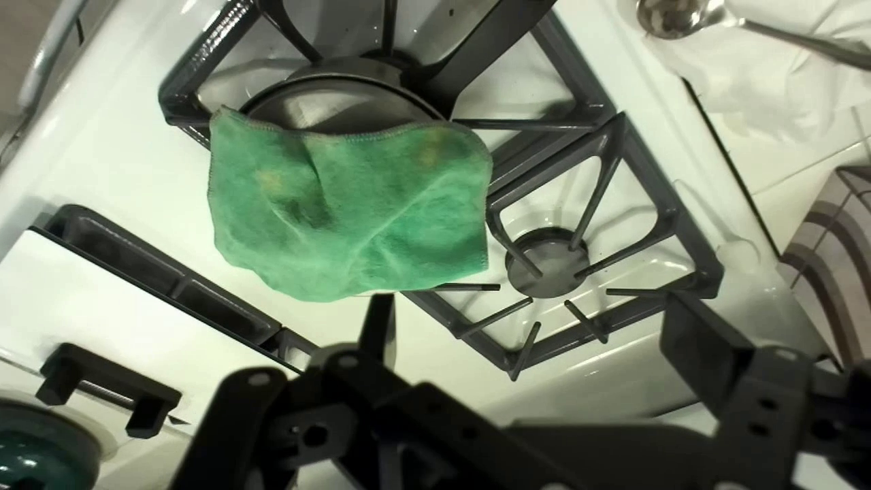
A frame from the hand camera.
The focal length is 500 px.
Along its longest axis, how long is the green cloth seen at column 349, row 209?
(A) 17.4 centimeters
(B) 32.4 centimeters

(A) 17.4 centimeters

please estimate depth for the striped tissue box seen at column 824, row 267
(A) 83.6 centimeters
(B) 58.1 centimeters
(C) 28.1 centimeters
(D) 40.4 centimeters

(D) 40.4 centimeters

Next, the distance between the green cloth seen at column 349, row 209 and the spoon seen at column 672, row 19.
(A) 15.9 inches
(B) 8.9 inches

(B) 8.9 inches

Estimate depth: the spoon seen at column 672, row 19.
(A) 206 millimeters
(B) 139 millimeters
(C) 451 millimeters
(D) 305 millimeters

(D) 305 millimeters

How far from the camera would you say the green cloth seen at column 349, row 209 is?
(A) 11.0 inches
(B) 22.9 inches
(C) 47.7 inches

(A) 11.0 inches

